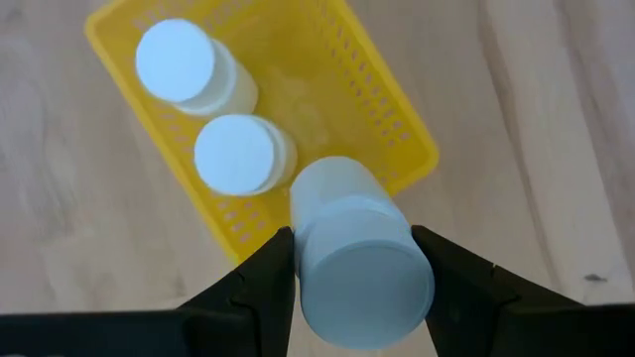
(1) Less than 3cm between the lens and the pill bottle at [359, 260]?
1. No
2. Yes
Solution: 1
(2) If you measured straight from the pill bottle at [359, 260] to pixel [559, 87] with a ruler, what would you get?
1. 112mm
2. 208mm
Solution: 2
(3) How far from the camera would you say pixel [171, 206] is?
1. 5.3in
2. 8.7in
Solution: 2
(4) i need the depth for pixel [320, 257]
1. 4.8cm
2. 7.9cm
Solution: 2
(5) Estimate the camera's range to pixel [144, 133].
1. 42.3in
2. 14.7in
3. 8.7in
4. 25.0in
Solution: 3
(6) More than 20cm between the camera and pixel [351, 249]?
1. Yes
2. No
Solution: 2
